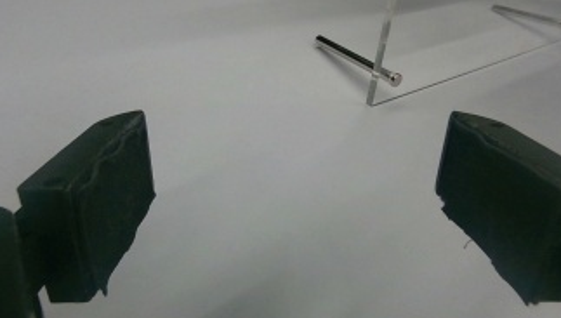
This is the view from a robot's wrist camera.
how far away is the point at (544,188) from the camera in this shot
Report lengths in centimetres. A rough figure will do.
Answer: 7 centimetres.
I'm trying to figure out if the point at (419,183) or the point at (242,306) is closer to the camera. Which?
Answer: The point at (242,306).
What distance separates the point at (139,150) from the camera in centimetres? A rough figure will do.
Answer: 9 centimetres.
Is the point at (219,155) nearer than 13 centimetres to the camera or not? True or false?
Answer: False.
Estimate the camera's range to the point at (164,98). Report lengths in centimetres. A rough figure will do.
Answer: 20 centimetres.
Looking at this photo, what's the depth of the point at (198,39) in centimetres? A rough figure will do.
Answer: 24 centimetres.
